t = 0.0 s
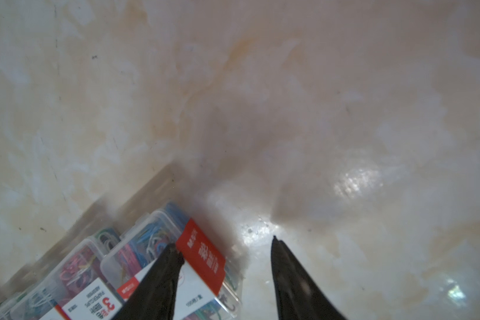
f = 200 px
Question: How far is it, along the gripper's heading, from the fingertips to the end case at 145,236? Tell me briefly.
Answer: Looks like 12 millimeters.

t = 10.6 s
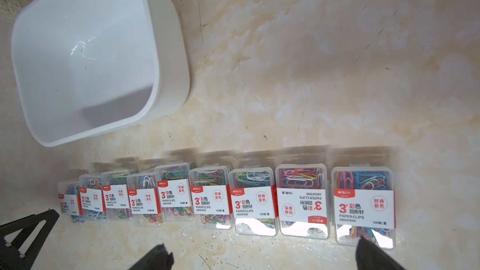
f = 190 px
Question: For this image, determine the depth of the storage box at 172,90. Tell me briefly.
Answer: Roughly 216 millimeters.

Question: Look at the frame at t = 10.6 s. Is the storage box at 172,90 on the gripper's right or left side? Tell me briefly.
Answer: My answer: left.

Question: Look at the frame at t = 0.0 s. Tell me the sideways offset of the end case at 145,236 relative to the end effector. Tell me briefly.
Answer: Close to 45 millimeters left.

